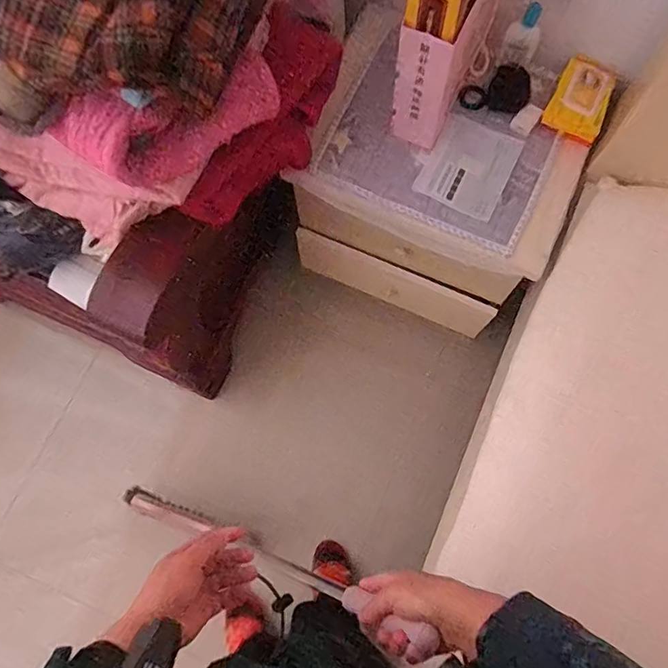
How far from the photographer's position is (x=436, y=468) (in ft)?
4.19

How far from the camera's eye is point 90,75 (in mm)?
630

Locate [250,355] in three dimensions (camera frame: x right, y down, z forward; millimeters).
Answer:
(-257, 71, 1648)

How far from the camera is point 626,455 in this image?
745 millimetres

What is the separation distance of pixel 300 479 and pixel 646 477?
3.377 ft

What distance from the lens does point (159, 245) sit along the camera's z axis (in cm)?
80.3

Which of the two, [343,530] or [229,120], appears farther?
[343,530]

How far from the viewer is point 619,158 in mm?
893

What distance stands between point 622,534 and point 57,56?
0.95 m

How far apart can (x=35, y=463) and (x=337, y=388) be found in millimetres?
1078

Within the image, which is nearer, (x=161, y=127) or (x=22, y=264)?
(x=161, y=127)

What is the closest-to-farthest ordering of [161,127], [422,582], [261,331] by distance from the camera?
[422,582] < [161,127] < [261,331]

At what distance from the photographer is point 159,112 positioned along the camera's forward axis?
0.67 metres

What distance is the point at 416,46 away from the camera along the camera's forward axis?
771mm

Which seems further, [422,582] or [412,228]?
[412,228]

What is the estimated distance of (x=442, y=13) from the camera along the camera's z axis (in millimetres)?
699

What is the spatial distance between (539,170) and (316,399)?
2.900 ft

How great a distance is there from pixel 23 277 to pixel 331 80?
669 mm

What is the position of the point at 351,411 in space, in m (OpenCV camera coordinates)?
(0.053, 0.222, 1.465)

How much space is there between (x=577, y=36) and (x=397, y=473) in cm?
102.9

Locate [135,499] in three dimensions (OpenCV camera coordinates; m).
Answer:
(-0.407, 0.345, 1.082)

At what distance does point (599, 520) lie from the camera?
0.72m

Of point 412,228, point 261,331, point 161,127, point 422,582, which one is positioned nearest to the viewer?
point 422,582
